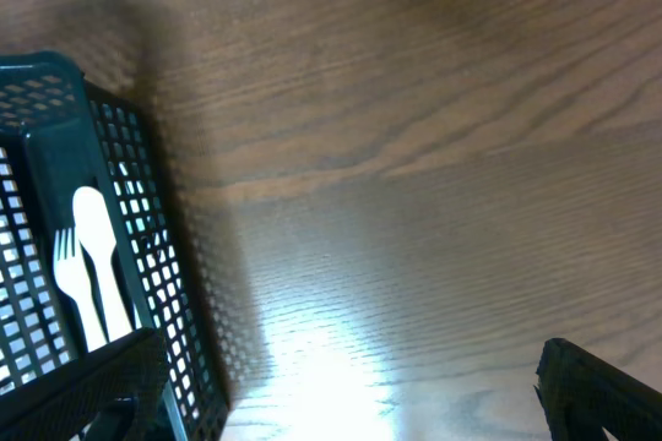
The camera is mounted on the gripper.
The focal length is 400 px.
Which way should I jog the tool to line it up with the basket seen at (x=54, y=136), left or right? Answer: Should be left.
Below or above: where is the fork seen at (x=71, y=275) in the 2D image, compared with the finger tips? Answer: In the 2D image, the fork seen at (x=71, y=275) is above the finger tips.
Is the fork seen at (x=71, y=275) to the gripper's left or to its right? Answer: It's left for the fork seen at (x=71, y=275).
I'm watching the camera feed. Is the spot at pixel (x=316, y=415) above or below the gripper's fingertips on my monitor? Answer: The spot at pixel (x=316, y=415) appears below the gripper's fingertips in the photo.
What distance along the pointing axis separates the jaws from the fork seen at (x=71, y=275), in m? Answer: I'd say 0.188 m.
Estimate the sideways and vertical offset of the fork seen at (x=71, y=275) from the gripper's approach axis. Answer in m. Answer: The gripper should go 0.218 m left and 0.096 m down.
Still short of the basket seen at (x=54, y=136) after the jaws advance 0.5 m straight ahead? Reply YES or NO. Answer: NO
